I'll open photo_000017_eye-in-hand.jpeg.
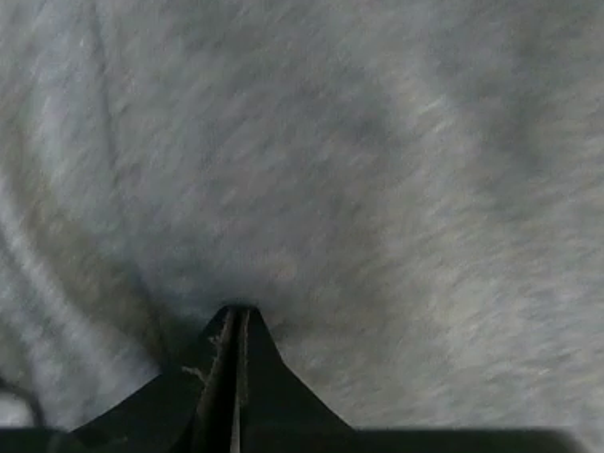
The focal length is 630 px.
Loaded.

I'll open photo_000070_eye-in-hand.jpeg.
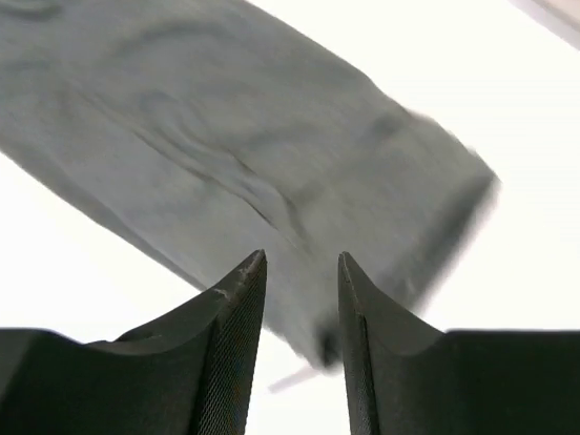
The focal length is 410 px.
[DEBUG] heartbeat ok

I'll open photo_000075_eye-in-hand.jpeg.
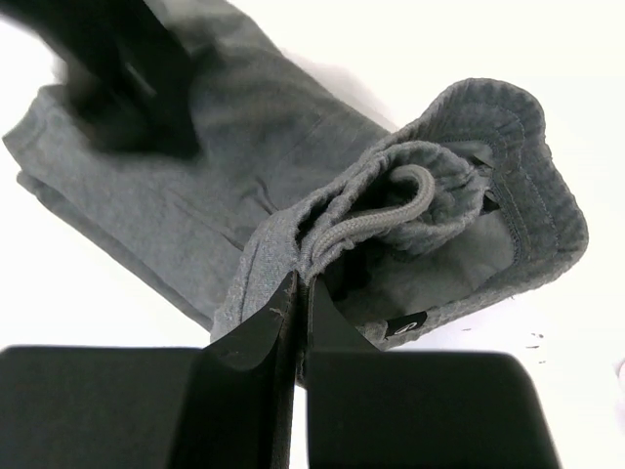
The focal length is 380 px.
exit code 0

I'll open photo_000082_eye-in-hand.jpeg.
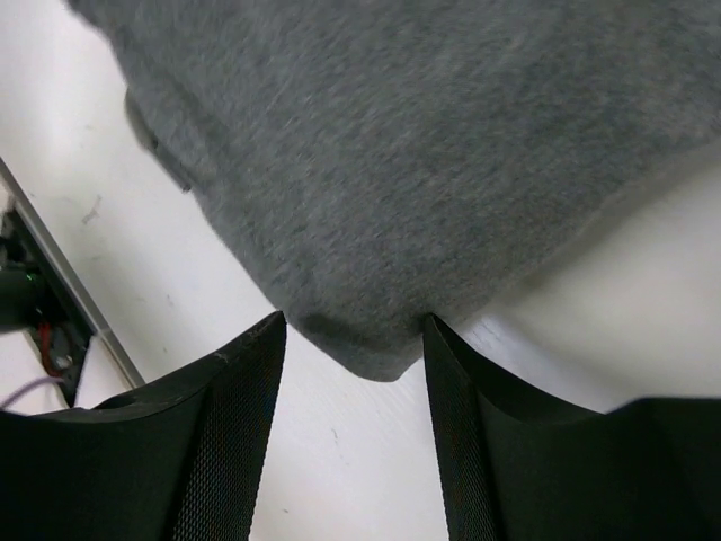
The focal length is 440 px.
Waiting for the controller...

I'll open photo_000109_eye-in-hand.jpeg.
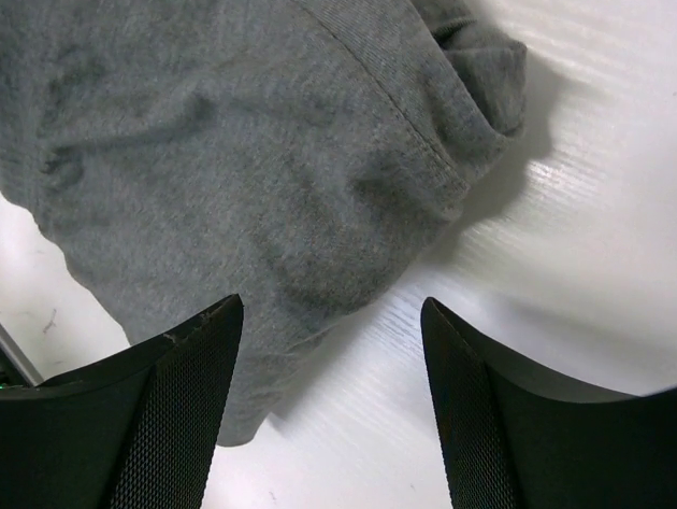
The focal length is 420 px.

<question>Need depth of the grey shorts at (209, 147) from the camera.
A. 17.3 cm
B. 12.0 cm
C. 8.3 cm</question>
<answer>A</answer>
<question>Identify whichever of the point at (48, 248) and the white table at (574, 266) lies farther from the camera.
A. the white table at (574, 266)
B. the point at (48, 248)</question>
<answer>B</answer>
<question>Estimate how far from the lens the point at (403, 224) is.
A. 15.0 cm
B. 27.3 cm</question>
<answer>A</answer>
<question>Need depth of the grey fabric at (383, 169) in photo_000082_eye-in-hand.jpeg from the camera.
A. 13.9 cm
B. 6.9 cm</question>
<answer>A</answer>
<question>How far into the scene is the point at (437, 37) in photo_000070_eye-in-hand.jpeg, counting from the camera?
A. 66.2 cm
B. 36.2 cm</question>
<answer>B</answer>
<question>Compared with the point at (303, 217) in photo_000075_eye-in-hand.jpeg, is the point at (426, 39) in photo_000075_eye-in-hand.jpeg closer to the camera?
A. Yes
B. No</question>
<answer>B</answer>
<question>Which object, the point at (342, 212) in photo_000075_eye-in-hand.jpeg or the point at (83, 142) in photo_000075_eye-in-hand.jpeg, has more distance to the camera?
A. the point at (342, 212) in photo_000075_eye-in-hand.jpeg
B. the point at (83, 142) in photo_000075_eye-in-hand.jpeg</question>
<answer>B</answer>
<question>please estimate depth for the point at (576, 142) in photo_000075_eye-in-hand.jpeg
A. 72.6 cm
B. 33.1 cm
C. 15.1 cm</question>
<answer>B</answer>
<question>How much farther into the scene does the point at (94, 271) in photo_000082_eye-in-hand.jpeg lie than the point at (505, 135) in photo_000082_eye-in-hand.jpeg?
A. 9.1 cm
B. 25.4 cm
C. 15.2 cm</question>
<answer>B</answer>
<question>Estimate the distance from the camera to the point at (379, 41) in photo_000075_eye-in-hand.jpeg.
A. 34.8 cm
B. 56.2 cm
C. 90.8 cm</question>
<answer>A</answer>
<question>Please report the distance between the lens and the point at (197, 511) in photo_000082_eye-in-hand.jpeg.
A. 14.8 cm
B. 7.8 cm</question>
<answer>B</answer>
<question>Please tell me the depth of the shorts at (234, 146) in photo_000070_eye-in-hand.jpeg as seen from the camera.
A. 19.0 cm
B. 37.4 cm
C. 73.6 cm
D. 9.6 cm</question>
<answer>B</answer>
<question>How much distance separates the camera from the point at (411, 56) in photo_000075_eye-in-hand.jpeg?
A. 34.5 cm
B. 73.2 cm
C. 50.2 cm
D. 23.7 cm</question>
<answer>A</answer>
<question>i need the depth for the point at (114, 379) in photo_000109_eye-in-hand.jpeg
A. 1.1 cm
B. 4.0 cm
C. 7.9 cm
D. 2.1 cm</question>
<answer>C</answer>
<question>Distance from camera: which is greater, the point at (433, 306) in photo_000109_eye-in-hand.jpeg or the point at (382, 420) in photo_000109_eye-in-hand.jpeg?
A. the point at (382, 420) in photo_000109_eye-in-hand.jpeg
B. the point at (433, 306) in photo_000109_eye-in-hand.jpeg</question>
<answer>A</answer>
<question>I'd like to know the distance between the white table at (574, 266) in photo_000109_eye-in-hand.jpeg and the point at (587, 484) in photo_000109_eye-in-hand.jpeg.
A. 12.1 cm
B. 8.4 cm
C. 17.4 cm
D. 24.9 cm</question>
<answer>A</answer>
